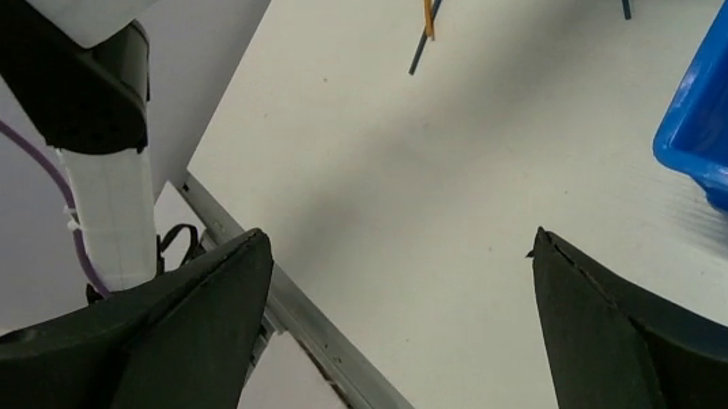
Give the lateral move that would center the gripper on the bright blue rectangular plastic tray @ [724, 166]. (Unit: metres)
right 0.140 m
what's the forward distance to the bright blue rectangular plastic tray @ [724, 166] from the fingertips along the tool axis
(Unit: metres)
0.074 m
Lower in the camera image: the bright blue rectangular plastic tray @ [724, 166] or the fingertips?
the fingertips
